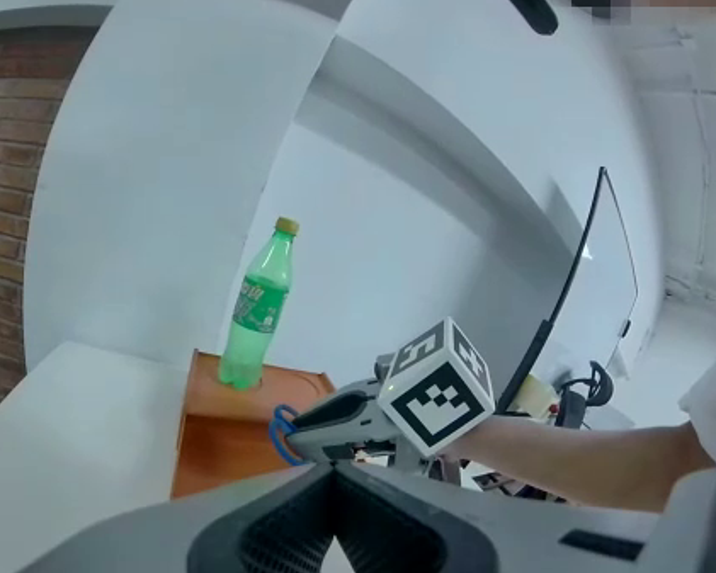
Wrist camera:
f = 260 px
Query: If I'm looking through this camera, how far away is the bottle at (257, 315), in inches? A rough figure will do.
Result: 12 in.
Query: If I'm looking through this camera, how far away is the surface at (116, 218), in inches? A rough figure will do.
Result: 13 in.
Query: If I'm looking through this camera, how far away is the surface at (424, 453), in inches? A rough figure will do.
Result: 7 in.
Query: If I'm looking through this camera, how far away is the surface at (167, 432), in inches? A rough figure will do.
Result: 10 in.
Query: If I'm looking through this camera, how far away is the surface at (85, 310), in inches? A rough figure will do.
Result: 12 in.
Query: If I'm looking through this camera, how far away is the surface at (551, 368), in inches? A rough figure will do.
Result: 32 in.
